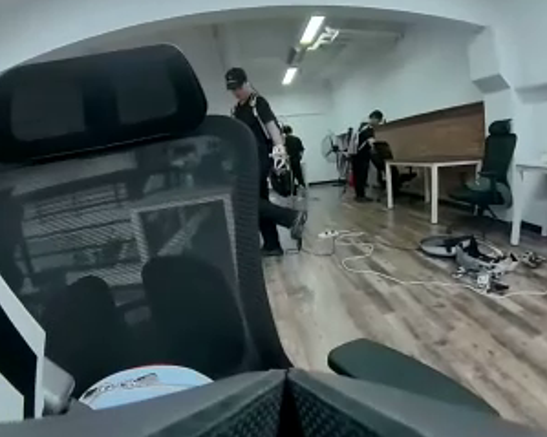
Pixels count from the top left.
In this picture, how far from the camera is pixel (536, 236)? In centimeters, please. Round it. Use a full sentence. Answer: Pixel (536, 236) is at a depth of 208 cm.
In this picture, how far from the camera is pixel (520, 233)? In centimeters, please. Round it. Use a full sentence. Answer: Pixel (520, 233) is at a depth of 225 cm.
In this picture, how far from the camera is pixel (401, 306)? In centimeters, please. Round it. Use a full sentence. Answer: Pixel (401, 306) is at a depth of 153 cm.
